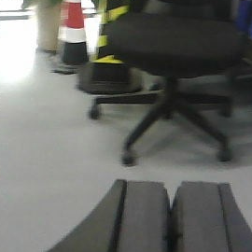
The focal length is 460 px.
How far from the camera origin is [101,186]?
156.3 centimetres

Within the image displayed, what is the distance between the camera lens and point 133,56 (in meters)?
1.514

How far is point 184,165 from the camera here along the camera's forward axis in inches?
66.99

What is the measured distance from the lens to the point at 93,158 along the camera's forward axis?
171.2cm

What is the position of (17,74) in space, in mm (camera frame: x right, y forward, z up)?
(-529, 2306, 256)

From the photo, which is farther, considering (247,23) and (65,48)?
(65,48)

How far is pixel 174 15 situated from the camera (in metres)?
1.952

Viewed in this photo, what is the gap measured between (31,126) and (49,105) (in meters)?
0.192

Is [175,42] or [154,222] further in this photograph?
[175,42]

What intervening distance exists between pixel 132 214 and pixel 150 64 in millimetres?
1429

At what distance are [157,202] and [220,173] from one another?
5.277 ft

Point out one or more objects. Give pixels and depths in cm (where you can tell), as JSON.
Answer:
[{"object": "red-and-white traffic cone", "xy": [72, 15], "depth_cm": 233.7}, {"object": "black mesh-backed office chair", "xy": [173, 42]}]

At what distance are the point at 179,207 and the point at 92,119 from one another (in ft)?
6.119

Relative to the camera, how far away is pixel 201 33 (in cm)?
163.6

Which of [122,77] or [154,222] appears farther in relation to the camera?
[122,77]

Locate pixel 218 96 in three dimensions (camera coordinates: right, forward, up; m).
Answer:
(0.418, 2.054, 0.134)

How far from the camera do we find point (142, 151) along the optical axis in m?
1.771

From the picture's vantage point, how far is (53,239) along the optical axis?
4.391 ft
